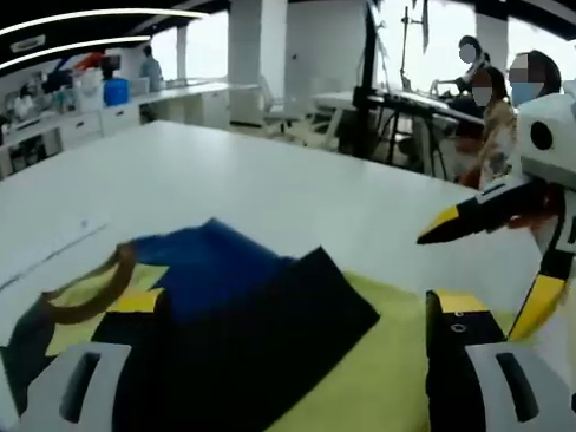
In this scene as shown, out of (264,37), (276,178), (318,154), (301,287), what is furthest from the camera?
(264,37)

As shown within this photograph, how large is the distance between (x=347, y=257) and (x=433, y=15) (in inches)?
180.22

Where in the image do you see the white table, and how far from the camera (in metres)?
(262,176), 0.419 metres

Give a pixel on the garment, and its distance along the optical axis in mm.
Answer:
[250,324], 176 mm

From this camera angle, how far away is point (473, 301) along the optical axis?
0.08 metres

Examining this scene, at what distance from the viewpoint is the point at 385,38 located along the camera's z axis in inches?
19.26

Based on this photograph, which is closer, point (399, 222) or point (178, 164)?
point (399, 222)

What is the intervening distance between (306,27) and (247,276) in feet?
15.09

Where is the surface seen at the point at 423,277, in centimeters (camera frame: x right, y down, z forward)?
(13.5, 6.6, 22.3)

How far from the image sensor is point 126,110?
67.35 inches

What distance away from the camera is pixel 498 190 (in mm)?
163

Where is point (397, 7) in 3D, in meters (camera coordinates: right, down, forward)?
(1.795, -3.371, 2.744)

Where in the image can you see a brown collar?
(91, 294)

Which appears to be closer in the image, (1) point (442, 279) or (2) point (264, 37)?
(1) point (442, 279)

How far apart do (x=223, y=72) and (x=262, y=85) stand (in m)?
1.85

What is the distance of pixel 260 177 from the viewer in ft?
1.36

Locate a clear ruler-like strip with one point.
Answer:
(38, 255)

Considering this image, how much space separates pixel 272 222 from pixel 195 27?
5.88m

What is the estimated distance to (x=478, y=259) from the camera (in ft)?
0.78

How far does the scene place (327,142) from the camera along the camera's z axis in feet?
6.68

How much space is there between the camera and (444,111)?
0.43 m

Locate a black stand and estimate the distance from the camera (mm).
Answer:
(368, 76), 594 mm
